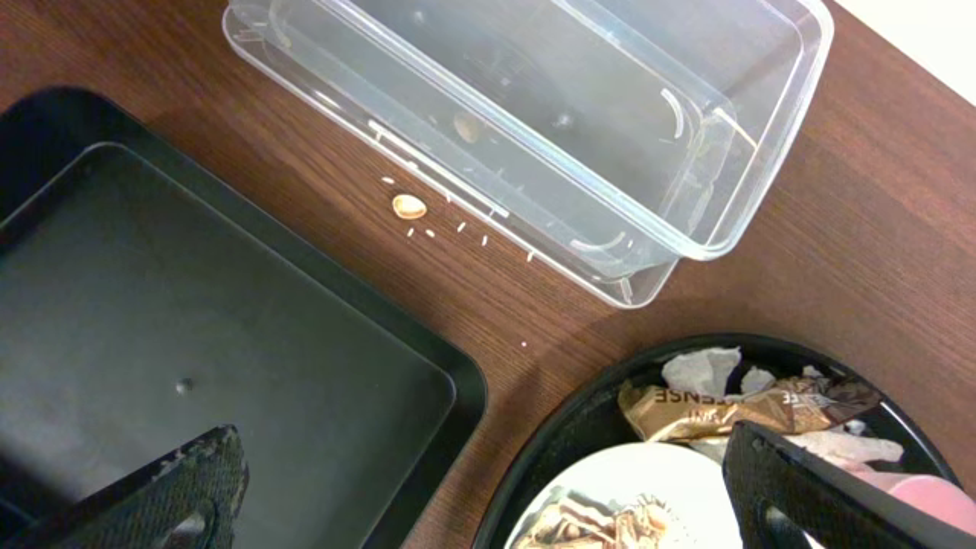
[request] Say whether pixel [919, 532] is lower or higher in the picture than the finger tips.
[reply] Lower.
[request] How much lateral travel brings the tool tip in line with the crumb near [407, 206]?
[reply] Left by 2.0 inches.
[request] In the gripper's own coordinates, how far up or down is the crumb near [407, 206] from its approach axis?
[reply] Down by 1.0 inches.
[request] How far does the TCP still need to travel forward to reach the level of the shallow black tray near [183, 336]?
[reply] 5.9 inches.
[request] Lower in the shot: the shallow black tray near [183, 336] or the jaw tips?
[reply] The jaw tips.
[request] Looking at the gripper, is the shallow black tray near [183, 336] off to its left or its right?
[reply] Left.
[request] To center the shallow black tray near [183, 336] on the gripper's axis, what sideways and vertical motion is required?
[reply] Left by 6.4 inches, then down by 2.9 inches.
